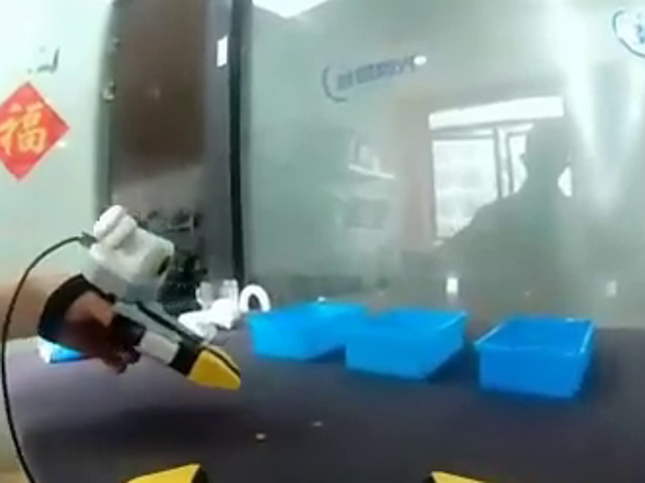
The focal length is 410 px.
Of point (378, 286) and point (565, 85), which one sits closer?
point (565, 85)

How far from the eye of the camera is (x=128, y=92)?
1.625 metres

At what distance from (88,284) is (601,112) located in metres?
0.765

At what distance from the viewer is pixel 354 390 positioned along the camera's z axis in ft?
1.399

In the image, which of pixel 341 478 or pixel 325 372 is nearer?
pixel 341 478

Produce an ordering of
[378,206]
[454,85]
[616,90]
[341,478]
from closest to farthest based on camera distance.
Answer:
[341,478] → [616,90] → [454,85] → [378,206]

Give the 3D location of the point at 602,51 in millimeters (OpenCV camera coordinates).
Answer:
(479, -343, 541)

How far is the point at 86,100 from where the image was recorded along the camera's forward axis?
162.7 cm

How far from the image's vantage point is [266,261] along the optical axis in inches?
42.51

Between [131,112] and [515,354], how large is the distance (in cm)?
173.3

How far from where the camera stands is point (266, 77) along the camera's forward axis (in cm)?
104.6

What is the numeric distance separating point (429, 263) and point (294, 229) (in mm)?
360

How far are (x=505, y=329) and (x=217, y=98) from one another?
97.9cm

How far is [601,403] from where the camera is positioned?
0.304 meters

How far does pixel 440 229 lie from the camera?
2.532 ft

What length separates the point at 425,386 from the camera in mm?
425

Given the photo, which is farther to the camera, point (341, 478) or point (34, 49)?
point (34, 49)

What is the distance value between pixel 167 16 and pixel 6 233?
43.90 inches

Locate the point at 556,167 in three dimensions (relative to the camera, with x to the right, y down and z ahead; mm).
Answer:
(399, -136, 625)

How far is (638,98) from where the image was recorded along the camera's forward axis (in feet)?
1.697

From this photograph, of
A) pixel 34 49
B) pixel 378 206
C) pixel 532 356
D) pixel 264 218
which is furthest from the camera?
pixel 34 49

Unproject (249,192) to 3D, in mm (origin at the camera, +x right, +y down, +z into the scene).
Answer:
(-198, -134, 1109)

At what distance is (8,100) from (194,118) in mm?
950
